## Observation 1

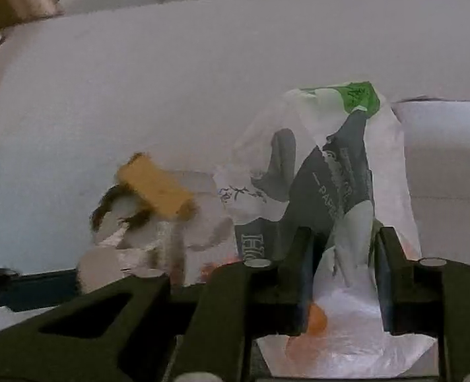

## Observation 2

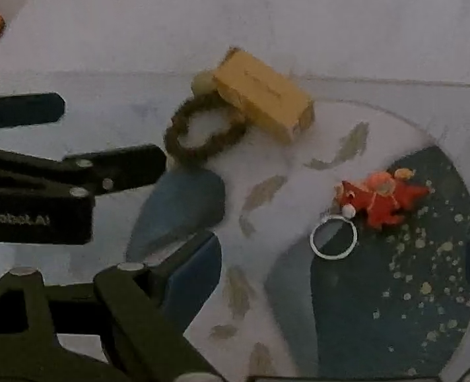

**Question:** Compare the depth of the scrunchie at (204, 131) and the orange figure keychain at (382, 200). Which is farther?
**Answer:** That's the scrunchie.

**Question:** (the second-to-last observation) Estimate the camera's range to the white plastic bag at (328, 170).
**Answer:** Its depth is about 12.0 cm.

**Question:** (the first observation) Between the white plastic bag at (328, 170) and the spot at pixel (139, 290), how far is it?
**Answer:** The distance is about 5.6 cm.

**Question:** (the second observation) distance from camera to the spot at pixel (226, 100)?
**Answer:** I'd estimate 37.1 cm.

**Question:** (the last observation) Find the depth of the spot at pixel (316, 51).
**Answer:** It's about 36.6 cm away.

